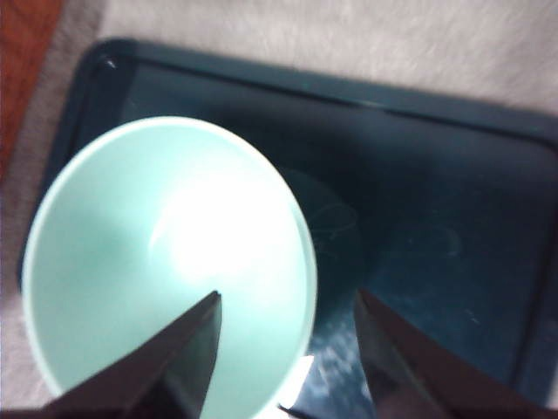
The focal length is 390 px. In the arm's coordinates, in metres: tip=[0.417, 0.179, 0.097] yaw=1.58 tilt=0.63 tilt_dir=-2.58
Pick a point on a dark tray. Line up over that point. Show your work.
Dark tray: at (427, 192)
Going straight down, the gripper lands at: (301, 300)
Gap right in the image ≈ 0.041 m
Gap up in the image ≈ 0.044 m
Image right, in the arm's axes = (cos(yaw), sin(yaw)) = (cos(1.58), sin(1.58)) = (-0.009, 1.000)
Image up, in the arm's axes = (-sin(yaw), cos(yaw)) = (-1.000, -0.009)
Move = gap right · image right + gap up · image up = 0.041 · (-0.009, 1.000) + 0.044 · (-1.000, -0.009) = (-0.044, 0.041) m
Target = tip + move = (0.417, 0.179) + (-0.044, 0.041) = (0.373, 0.220) m
Distance to move = √((-0.044)² + 0.041²) = 0.060 m
Lined up before the move (within 0.02 m)? 0.060 ≥ 0.02, so no
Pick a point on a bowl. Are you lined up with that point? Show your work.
Bowl: at (169, 211)
Going straight down, the gripper lands at: (301, 300)
Gap right in the image ≈ -0.079 m
Gap up in the image ≈ 0.038 m
Image right, in the arm's axes = (cos(yaw), sin(yaw)) = (cos(1.58), sin(1.58)) = (-0.009, 1.000)
Image up, in the arm's axes = (-sin(yaw), cos(yaw)) = (-1.000, -0.009)
Move = gap right · image right + gap up · image up = -0.079 · (-0.009, 1.000) + 0.038 · (-1.000, -0.009) = (-0.037, -0.079) m
Target = tip + move = (0.417, 0.179) + (-0.037, -0.079) = (0.380, 0.100) m
Distance to move = √((-0.037)² + (-0.079)²) = 0.087 m
Lined up (within 0.02 m)? 0.087 ≥ 0.02, so no
